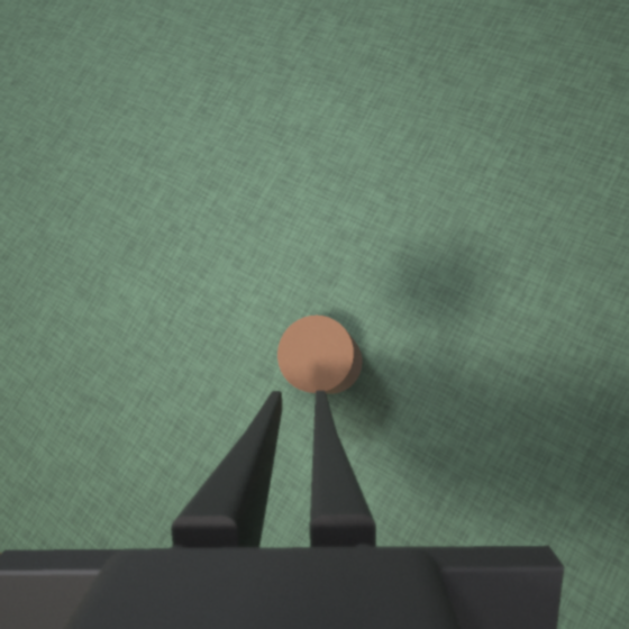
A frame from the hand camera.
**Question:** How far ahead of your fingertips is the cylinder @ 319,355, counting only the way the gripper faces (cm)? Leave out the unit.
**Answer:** 6.6

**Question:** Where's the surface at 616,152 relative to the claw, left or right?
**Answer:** right

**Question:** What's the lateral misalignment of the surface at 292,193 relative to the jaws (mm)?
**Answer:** 13 left

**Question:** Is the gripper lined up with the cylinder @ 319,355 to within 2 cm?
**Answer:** yes

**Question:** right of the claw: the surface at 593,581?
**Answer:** yes

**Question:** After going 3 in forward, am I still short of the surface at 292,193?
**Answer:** yes

